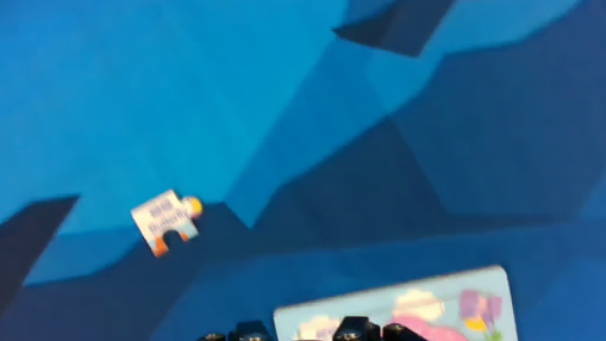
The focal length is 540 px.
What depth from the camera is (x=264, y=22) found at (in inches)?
12.53

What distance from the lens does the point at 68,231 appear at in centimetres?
33.0

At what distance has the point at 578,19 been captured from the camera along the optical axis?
0.32m

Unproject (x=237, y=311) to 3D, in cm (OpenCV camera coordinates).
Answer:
(-4.1, 8.9, 33.5)

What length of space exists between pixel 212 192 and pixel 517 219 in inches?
7.42

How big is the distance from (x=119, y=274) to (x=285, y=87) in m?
0.15

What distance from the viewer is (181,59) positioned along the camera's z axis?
0.32 metres

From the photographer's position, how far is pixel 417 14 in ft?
1.05

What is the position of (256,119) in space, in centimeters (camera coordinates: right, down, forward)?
(-2.8, -3.0, 32.4)

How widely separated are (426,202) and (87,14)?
229 mm

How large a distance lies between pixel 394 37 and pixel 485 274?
155 mm

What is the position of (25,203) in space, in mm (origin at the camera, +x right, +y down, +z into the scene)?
(-168, 20, 327)

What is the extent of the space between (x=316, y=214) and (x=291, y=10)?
12.2cm

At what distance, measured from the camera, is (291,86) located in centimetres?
32.2

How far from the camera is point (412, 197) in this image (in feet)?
1.08

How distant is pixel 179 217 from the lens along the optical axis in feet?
1.08

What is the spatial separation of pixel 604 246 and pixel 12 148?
1.199 feet

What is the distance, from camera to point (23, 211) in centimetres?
32.8
